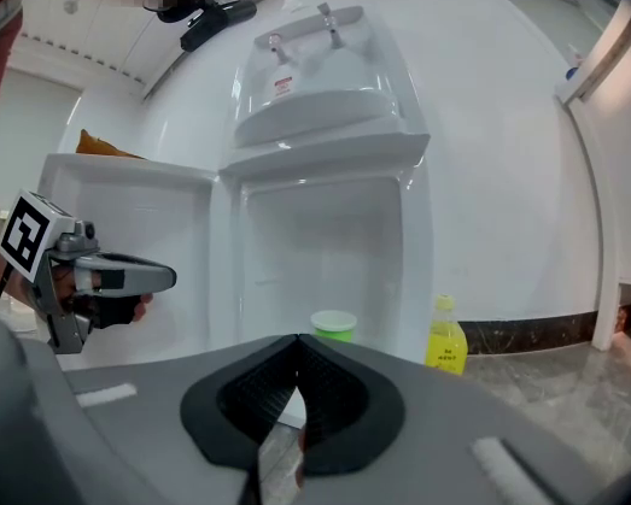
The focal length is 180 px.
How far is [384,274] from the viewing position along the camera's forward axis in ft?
1.179

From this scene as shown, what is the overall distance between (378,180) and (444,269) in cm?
34.1

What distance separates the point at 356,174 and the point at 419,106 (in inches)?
4.48

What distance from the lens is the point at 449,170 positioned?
41.7 cm

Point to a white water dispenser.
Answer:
(327, 101)

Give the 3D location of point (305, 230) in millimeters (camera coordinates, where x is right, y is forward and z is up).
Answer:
(-22, 411, 49)

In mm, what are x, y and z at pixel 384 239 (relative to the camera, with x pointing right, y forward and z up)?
(140, 361, 26)

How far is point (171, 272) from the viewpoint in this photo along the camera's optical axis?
0.163 m

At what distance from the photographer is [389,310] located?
0.352 m

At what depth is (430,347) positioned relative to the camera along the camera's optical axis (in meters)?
0.226

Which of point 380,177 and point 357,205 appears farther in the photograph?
point 357,205

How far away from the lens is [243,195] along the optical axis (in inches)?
11.01

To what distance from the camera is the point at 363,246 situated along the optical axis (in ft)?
1.238

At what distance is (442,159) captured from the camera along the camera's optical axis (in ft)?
1.394

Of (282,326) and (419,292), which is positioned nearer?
(419,292)

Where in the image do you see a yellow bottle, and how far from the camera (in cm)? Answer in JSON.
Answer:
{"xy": [445, 338], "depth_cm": 22.7}

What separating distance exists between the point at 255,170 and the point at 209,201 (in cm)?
8.9

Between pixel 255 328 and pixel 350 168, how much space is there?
29.4 centimetres

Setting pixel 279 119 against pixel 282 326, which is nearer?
pixel 279 119
